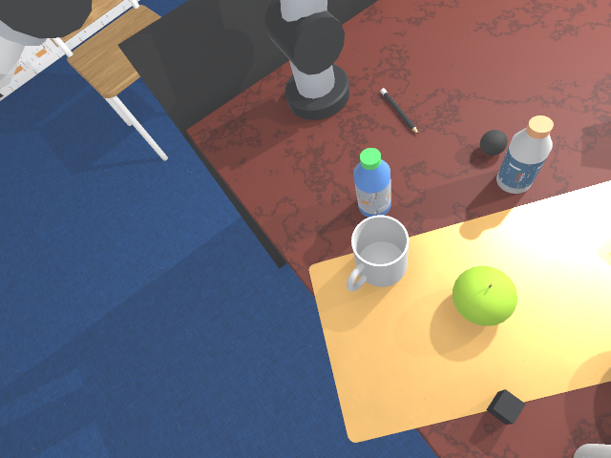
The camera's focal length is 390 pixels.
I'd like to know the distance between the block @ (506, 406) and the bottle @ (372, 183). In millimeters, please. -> 336 millimeters.
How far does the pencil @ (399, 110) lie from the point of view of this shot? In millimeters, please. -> 753 millimeters.
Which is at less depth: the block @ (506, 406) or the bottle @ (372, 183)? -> The block.
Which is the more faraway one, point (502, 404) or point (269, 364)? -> Point (269, 364).
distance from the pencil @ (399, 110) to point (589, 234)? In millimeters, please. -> 380 millimeters.
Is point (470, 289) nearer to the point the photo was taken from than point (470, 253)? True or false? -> True.
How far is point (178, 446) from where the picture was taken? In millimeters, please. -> 1363 millimeters.
